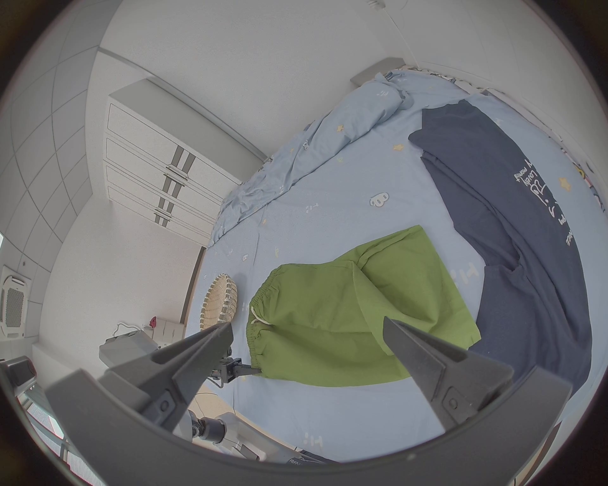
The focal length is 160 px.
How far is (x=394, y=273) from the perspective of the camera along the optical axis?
0.885 ft

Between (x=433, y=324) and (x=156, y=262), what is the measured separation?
326.7 centimetres

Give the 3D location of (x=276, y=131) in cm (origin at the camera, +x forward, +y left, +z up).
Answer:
(142.3, 26.4, 111.1)

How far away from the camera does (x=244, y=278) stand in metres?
0.657

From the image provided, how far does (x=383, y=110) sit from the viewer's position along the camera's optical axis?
447 mm

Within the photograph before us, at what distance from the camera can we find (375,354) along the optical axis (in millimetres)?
238

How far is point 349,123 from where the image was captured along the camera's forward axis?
20.89 inches

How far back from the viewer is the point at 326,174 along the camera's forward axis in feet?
1.897

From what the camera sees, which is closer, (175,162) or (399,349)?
(399,349)

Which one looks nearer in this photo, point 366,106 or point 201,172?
point 366,106

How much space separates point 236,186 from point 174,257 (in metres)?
2.041

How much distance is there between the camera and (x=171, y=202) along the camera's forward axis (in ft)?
5.011

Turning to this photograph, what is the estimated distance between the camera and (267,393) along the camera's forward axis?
339 mm

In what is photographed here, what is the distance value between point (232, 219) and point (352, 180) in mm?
830

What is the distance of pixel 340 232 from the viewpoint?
42.2 cm

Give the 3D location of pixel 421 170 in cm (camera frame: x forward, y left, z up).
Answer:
(32.2, -28.5, 17.6)

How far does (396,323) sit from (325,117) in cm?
88.6

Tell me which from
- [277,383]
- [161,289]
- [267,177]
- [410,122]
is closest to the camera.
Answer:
[277,383]

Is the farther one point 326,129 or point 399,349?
point 326,129

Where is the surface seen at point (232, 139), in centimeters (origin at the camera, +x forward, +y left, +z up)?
(144.1, 72.6, 107.2)

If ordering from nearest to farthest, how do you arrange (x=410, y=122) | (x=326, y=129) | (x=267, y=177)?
(x=410, y=122) < (x=326, y=129) < (x=267, y=177)

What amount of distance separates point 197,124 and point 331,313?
1.807 metres

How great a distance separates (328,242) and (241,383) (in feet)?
1.755
